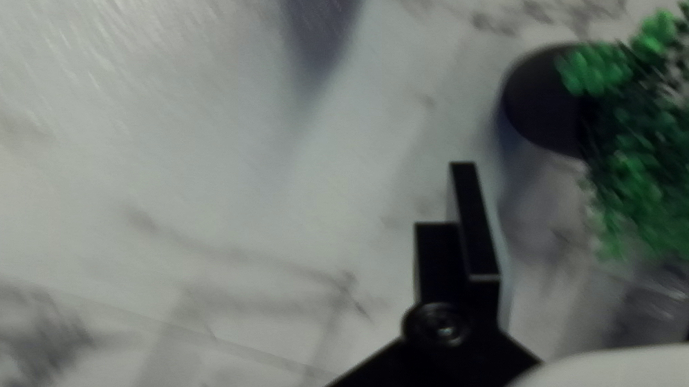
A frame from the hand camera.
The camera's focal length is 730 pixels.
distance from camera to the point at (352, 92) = 14in
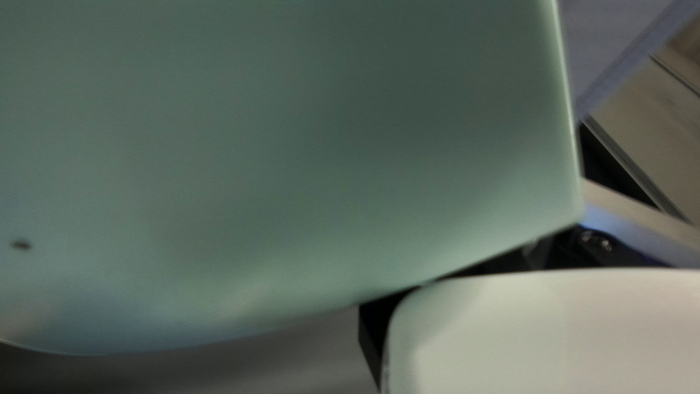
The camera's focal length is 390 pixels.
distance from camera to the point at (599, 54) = 18in
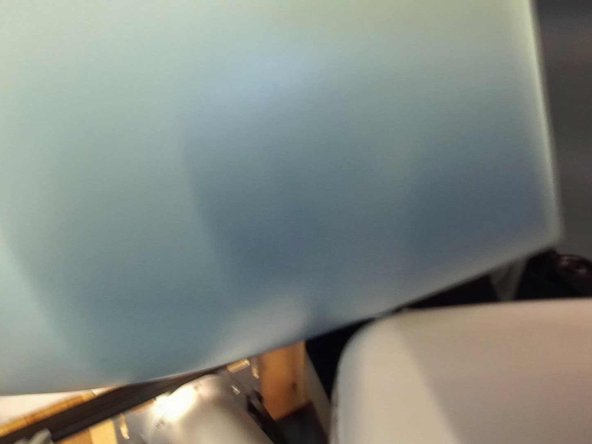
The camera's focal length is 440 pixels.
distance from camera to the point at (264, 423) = 23in
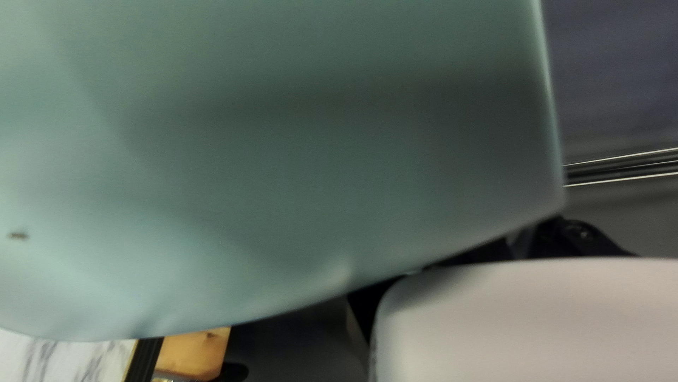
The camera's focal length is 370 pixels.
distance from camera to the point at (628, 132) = 22in
